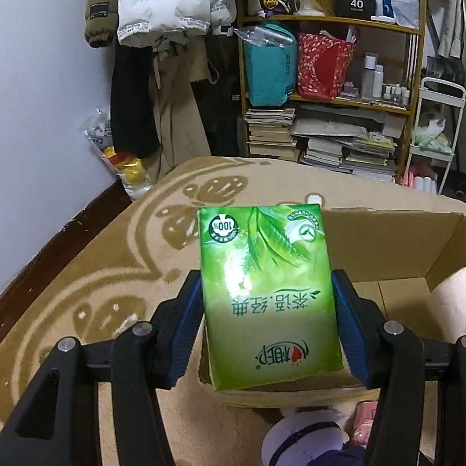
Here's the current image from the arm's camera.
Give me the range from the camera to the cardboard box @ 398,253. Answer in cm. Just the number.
26.3
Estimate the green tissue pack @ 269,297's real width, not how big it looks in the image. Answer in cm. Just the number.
5.0
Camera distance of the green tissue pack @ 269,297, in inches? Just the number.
3.8
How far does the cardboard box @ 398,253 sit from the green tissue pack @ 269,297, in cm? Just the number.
21.8
